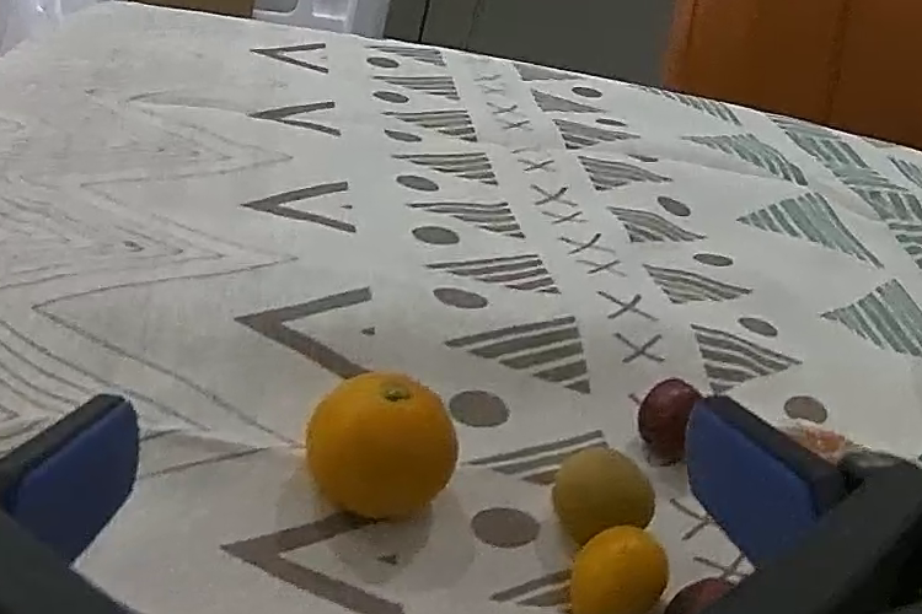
Q1. To grasp the orange @ x=381, y=445, what opening width is needed?
A. 59mm B. 25mm C. 38mm D. 91mm
A1. C.

Q2. So how far away from us is the orange @ x=381, y=445 in this picture?
A. 130mm B. 213mm
A2. B.

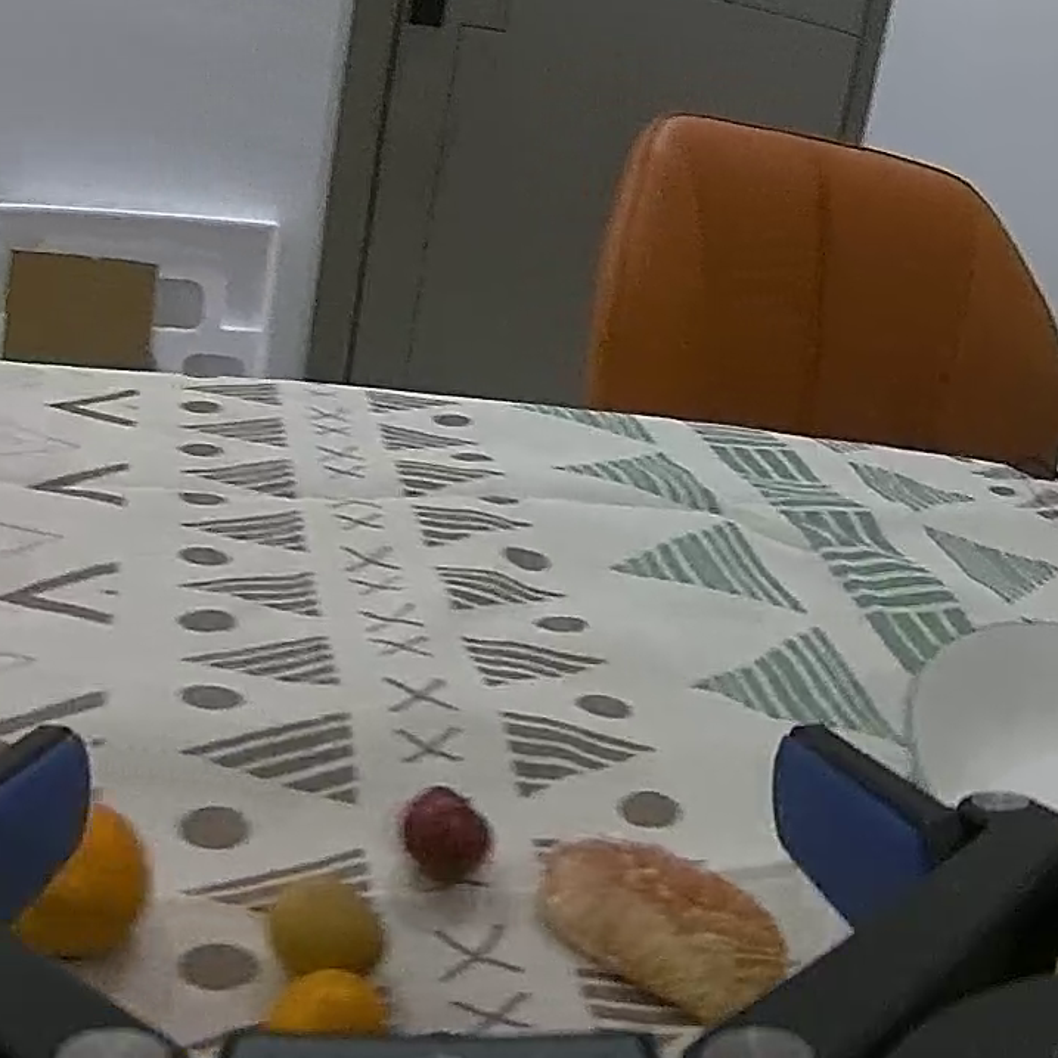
Q3. So how far away from us is the orange chair @ x=824, y=297 in this picture?
A. 3148mm B. 5998mm C. 867mm D. 1652mm
A3. C.

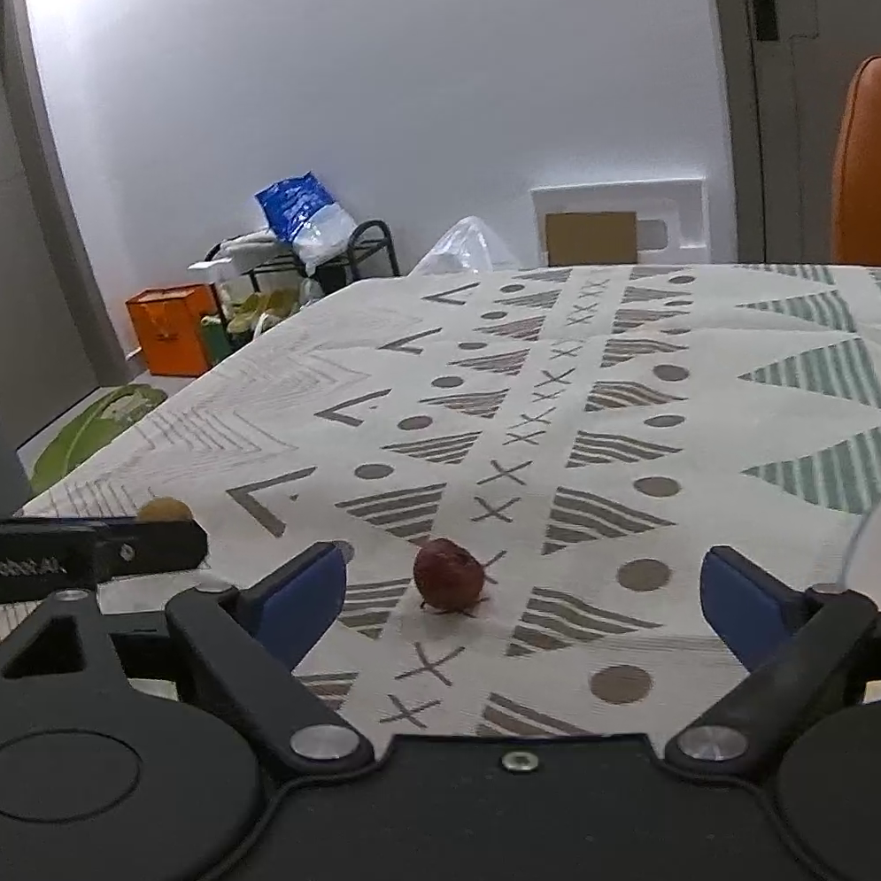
Q4. So how far away from us is the small dark red fruit @ x=447, y=574 in this picture?
A. 123mm B. 216mm
A4. B.

